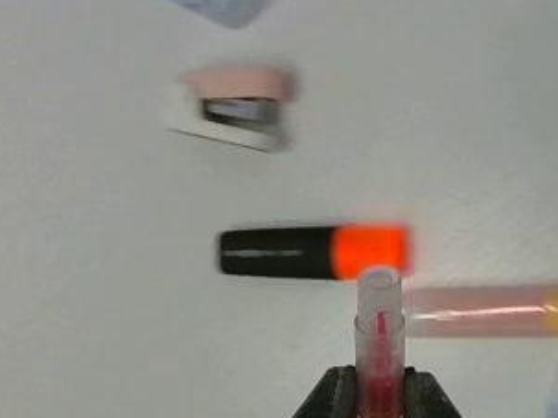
Input: What distance separates the red pen at (380,317) from the camera? In inches, please. A rough figure will do. Return JSON.
Output: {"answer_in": 5}
Input: Let me know the depth of the spot at (181,278). In inches, please. A rough figure will do. Return JSON.
Output: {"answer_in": 17}
Input: How far is the spot at (177,256) from me, looking through this camera? In inches, please. A rough figure will do. Return JSON.
Output: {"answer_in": 17}
